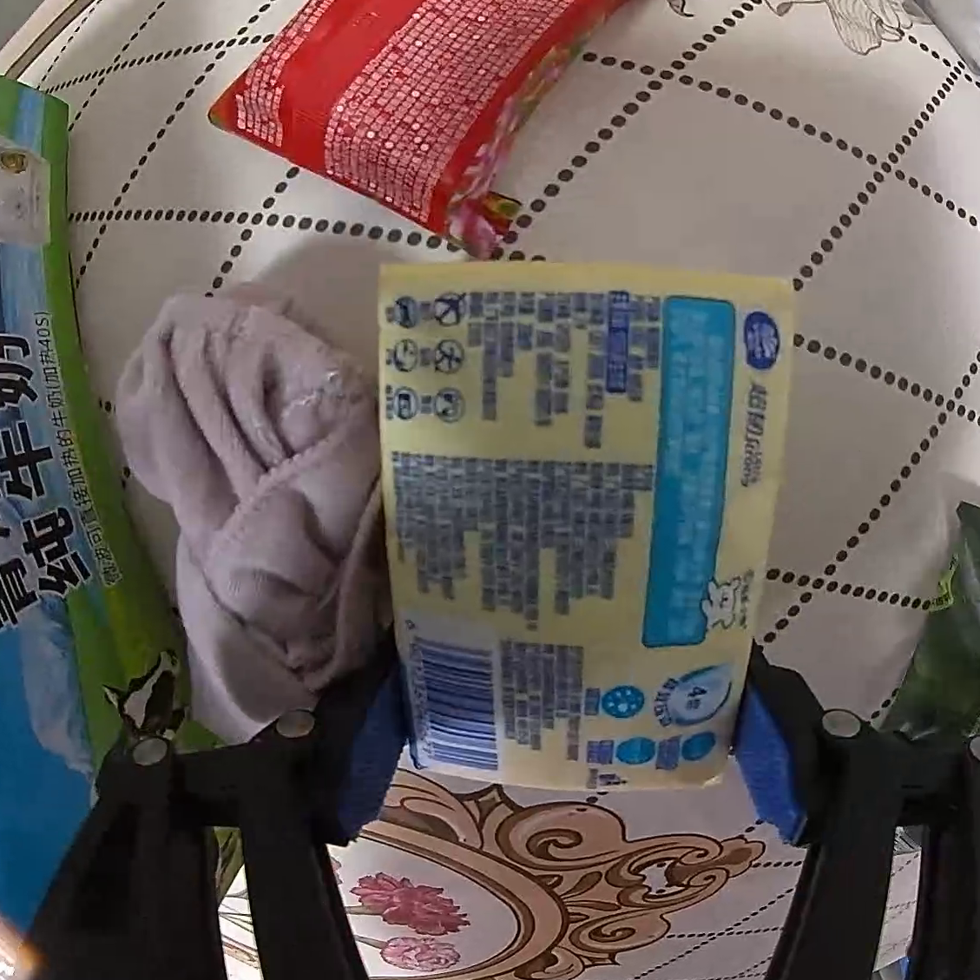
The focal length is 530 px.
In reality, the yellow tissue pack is 0.062 meters wide.
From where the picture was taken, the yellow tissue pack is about 0.079 meters away.
